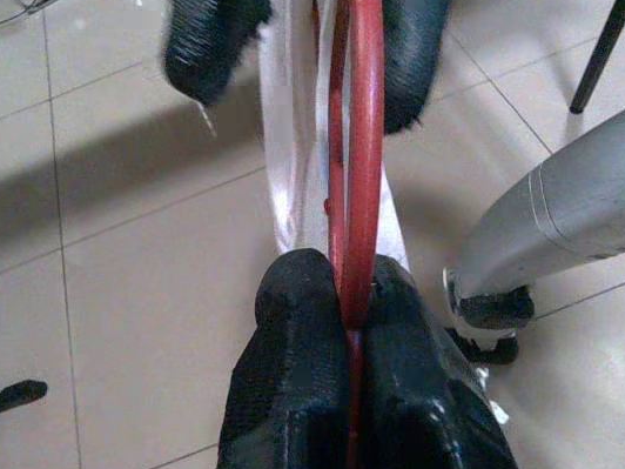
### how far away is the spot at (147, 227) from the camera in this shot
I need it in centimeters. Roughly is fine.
105

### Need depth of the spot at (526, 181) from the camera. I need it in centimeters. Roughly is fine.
45

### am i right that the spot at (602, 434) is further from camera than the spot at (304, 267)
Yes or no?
Yes

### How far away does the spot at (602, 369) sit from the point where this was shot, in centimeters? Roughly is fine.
81

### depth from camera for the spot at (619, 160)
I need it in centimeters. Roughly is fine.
36

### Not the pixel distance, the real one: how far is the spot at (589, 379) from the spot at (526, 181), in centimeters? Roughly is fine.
53

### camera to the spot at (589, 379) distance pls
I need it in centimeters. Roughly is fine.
80

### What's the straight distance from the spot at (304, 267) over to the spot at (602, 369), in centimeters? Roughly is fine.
90

